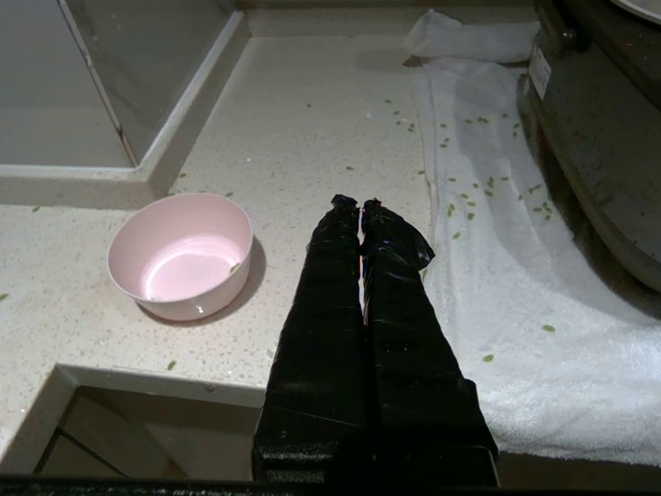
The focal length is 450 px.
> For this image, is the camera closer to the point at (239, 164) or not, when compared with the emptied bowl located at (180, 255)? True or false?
False
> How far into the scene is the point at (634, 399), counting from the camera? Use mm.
322 millimeters
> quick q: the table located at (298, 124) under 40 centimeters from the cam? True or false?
False
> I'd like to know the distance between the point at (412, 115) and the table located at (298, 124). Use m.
0.141 meters
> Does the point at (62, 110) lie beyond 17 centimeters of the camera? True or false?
True
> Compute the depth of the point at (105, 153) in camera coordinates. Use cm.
42.8 centimeters
